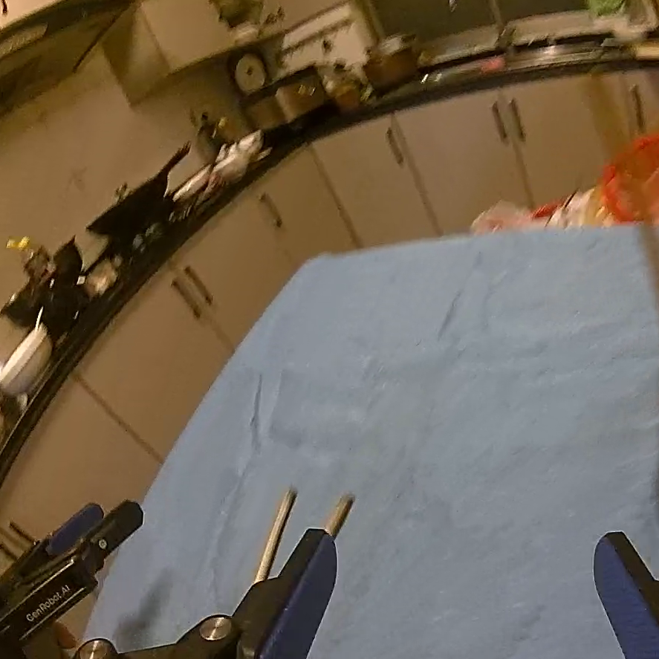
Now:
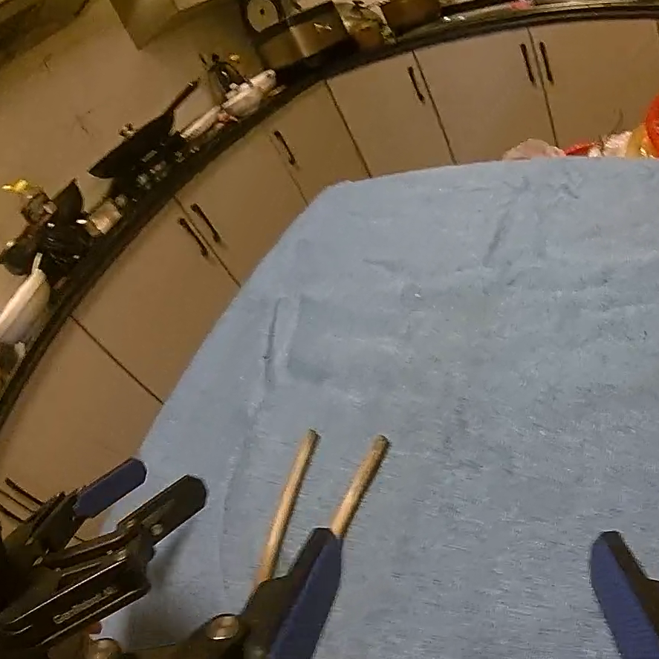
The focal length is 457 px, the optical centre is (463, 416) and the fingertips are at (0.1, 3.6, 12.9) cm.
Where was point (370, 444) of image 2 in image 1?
[337, 500]
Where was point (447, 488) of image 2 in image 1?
[398, 536]
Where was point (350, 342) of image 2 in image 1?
[323, 411]
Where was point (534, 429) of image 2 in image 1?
[471, 484]
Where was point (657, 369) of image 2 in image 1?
[579, 429]
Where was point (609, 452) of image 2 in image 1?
[533, 502]
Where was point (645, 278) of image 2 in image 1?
[576, 346]
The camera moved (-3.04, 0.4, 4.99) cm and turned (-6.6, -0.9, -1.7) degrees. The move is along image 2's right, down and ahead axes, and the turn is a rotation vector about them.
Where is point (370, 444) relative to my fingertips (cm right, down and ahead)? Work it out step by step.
Match in image 1: (337, 500)
Lens distortion: too large to triangulate
Depth ≈ 27.5 cm
Right of the camera = (x - centre x) × depth / focal length = (370 - 463) × 27.5 / 457 = -5.6 cm
Down from the camera = (y - centre y) × depth / focal length = (444 - 416) × 27.5 / 457 = 1.7 cm
Offset = (right, down, depth) - fingertips = (-5.6, 1.7, 27.5) - (0.1, 3.6, 12.9) = (-5.7, -1.9, 14.6) cm
If I closed now, would that point be between the fingertips? no
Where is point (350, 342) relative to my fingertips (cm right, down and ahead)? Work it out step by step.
Match in image 1: (323, 411)
Lens distortion: too large to triangulate
Depth ≈ 33.4 cm
Right of the camera ≈ -8.6 cm
Down from the camera ≈ -5.6 cm
Offset = (right, down, depth) - fingertips = (-8.6, -5.6, 33.4) - (0.1, 3.6, 12.9) = (-8.7, -9.2, 20.5) cm
If I closed now, would that point be between the fingertips? no
